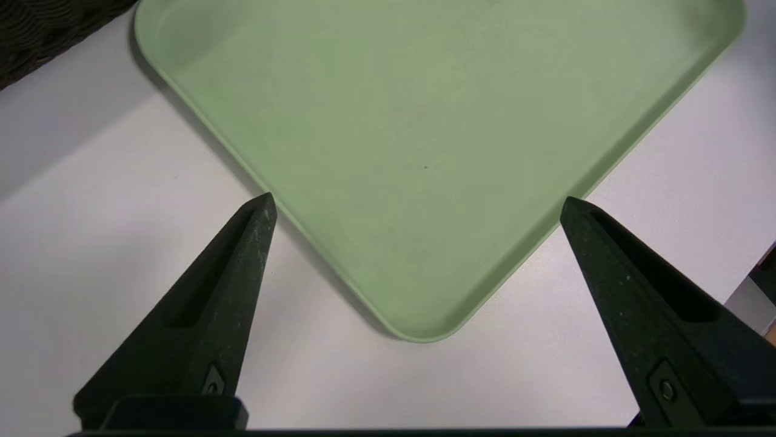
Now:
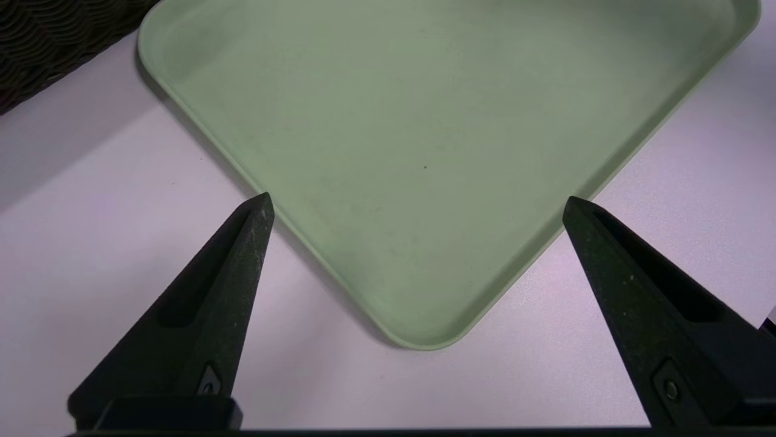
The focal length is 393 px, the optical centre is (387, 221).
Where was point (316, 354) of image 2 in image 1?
[317, 344]
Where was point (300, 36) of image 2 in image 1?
[301, 23]
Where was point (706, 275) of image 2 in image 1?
[685, 271]
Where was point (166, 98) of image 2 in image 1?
[165, 87]
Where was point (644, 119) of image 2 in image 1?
[637, 119]
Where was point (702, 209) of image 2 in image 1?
[685, 208]
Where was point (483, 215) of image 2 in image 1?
[480, 212]
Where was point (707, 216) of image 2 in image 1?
[690, 215]
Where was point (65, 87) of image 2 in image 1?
[56, 71]
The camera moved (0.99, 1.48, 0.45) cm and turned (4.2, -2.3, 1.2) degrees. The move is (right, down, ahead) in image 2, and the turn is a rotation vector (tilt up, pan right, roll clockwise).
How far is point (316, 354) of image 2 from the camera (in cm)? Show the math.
In image 1: (317, 344)
Lens distortion: small
With the camera's turn undone = (317, 344) rotated by (-4.2, 2.3, -1.2) degrees = (334, 377)
Disparity in y = 377 - 354 = 23 px
Pixels from centre = 377 - 221 = 156 px
Depth = (focal length * move down - pixels from centre * move ahead) / disparity = (393 * 1.48 - 156 * 0.45) / 23 = (581.64 - 70.2) / 23 = 511.44 / 23 = 22.2 cm
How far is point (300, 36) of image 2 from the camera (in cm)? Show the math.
In image 1: (301, 23)
Lens distortion: small
With the camera's turn undone = (301, 23) rotated by (-4.2, 2.3, -1.2) degrees = (316, 61)
Disparity in y = 61 - 36 = 25 px
Pixels from centre = 61 - 221 = -160 px
Depth = (focal length * move down - pixels from centre * move ahead) / disparity = (393 * 1.48 - (-160) * 0.45) / 25 = (581.64 - (-72)) / 25 = 653.64 / 25 = 26.1 cm
